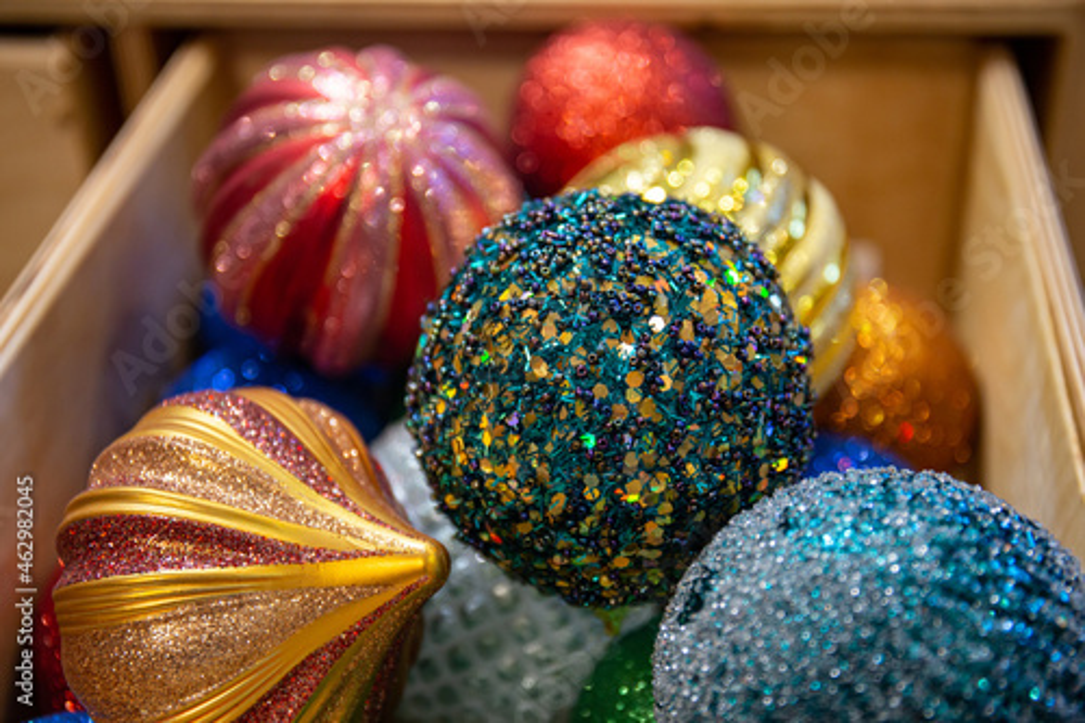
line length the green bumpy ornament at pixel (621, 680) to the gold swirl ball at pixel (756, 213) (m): 0.114
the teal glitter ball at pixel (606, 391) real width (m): 0.082
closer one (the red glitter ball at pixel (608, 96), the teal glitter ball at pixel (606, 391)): teal glitter ball
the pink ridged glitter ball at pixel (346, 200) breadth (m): 0.081
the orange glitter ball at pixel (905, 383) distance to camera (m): 0.413
